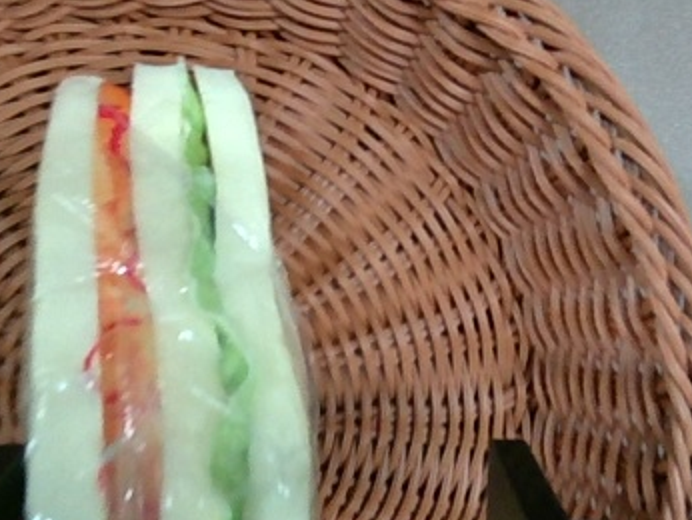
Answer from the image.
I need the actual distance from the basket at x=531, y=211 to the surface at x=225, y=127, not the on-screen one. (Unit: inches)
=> approx. 3.2 inches
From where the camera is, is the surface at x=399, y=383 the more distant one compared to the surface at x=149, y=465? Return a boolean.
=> true
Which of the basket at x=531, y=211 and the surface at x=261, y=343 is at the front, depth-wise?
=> the surface at x=261, y=343
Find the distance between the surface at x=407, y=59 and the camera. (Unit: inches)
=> approx. 7.7 inches
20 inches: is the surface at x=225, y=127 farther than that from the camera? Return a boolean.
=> false
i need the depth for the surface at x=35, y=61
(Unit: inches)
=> approx. 8.3 inches
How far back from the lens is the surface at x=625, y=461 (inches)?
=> approx. 7.9 inches
